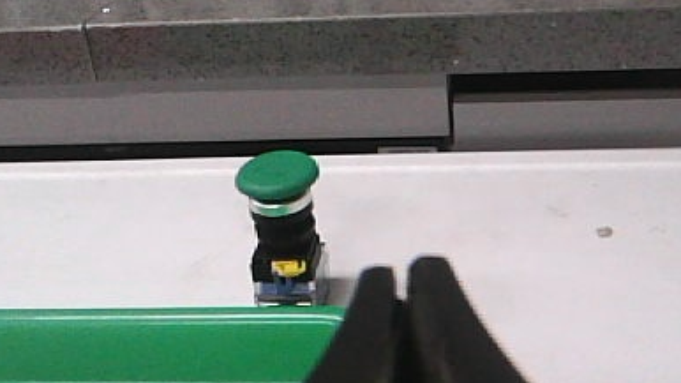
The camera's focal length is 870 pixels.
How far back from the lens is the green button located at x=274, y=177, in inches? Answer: 15.5 in
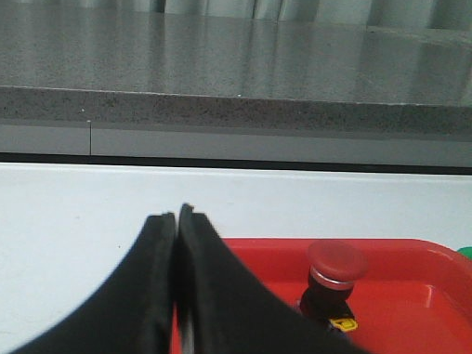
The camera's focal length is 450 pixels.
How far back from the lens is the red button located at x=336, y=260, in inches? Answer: 11.8 in
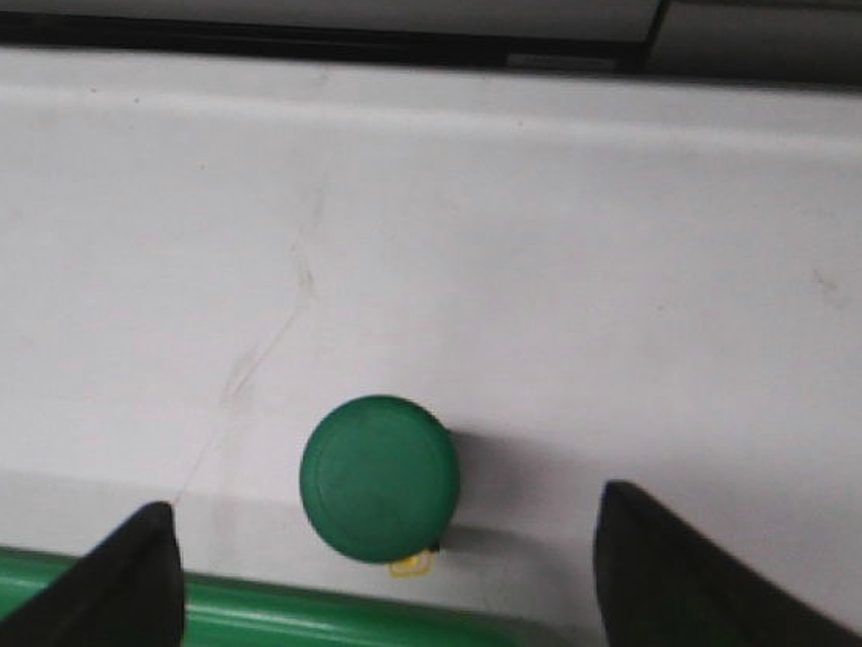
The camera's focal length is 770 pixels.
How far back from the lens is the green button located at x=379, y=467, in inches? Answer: 7.3 in
